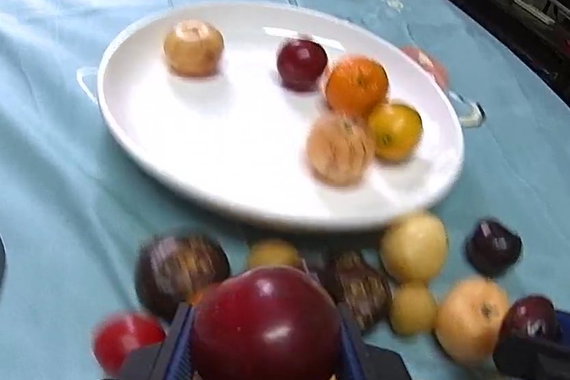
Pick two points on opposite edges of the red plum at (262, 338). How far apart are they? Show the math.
Actual size ≈ 3.6 cm
Opposite edges: (193, 338), (339, 338)
Size in the image = 339 - 193 = 146 px
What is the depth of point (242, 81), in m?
0.313
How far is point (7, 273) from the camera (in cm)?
18.5
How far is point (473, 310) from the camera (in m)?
0.184
